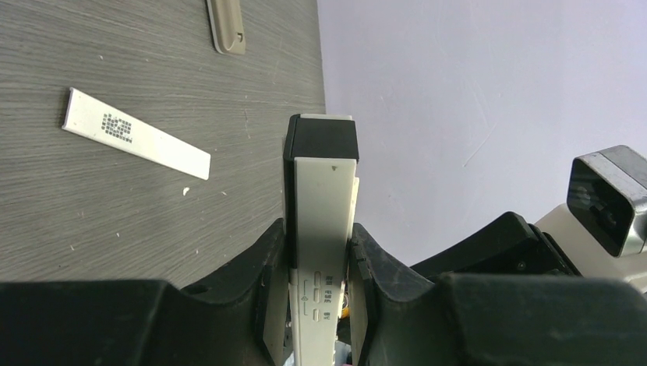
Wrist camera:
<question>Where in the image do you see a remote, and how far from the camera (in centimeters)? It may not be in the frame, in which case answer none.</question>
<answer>(323, 192), 10.7 centimetres</answer>
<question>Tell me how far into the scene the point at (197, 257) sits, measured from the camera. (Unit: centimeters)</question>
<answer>33.7 centimetres</answer>
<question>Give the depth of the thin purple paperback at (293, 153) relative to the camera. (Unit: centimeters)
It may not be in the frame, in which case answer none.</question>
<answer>none</answer>
